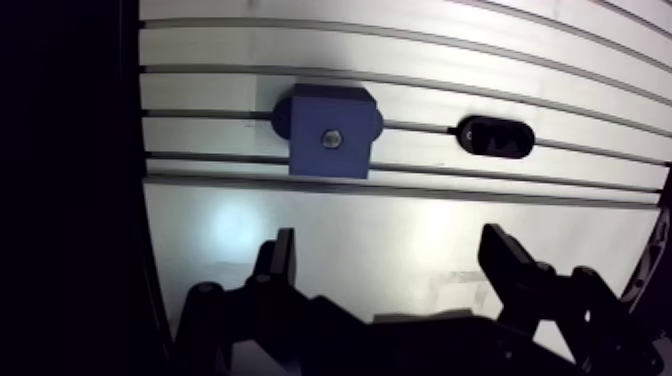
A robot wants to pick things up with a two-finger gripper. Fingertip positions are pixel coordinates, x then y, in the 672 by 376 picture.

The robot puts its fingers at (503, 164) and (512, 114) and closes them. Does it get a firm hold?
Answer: Yes

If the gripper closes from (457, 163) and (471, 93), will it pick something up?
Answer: No

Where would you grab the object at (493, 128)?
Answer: [[488, 164], [494, 110]]

